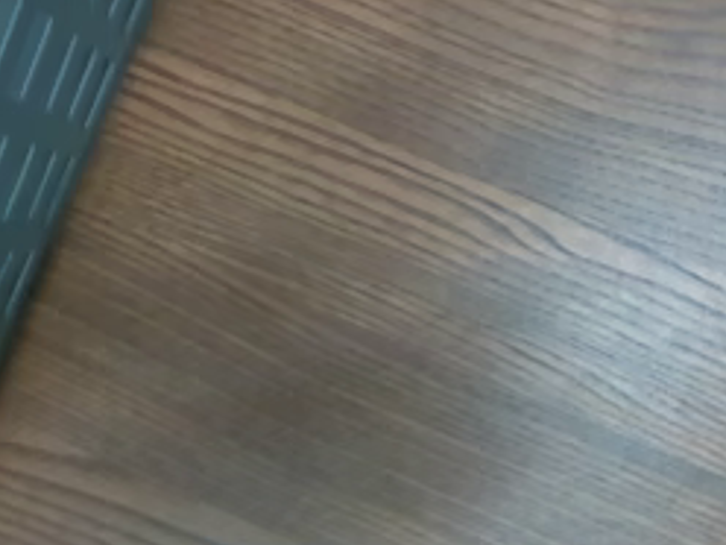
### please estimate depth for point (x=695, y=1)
37.1 cm.

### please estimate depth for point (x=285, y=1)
38.7 cm.

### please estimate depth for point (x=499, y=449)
37.6 cm.

